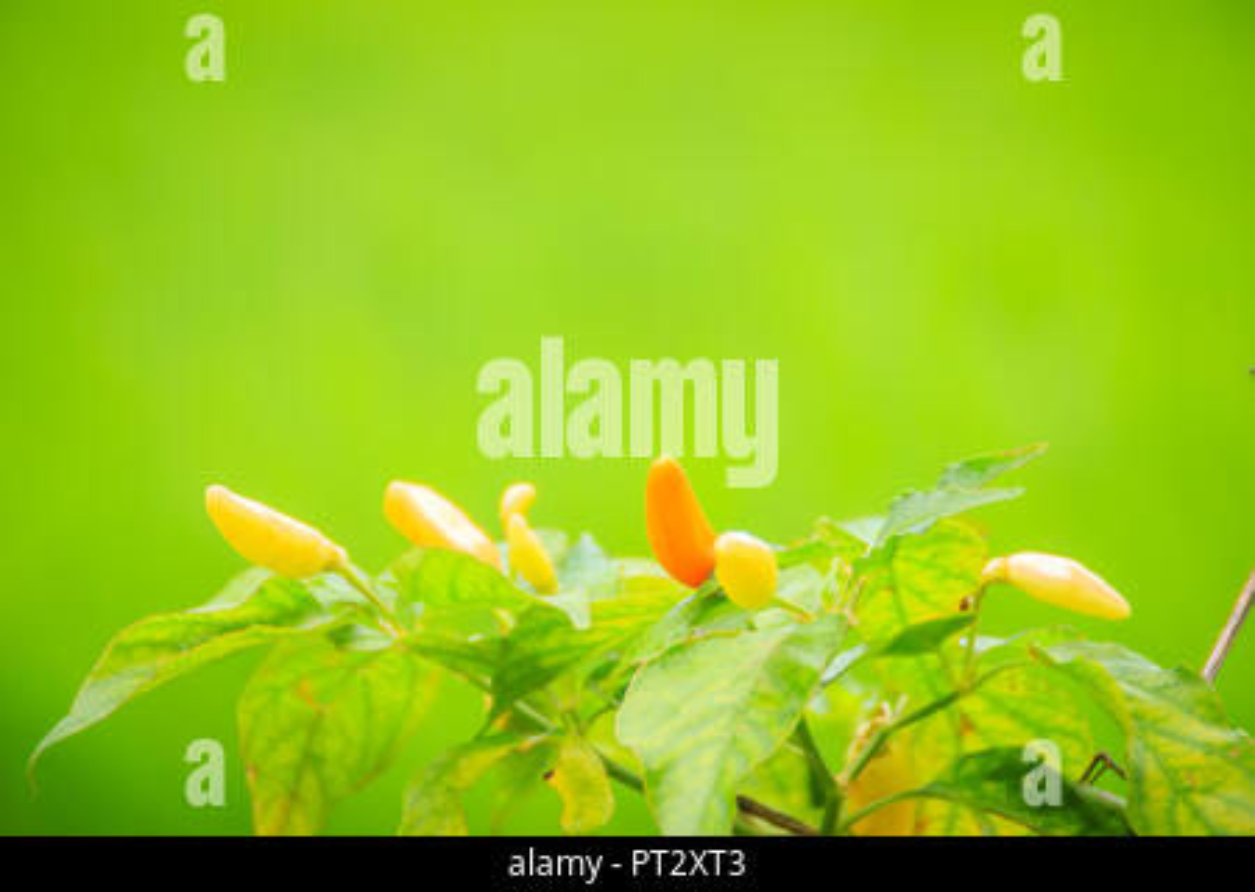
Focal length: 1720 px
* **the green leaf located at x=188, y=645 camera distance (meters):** 0.34
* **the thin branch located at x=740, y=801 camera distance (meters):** 0.35
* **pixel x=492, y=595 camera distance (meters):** 0.35
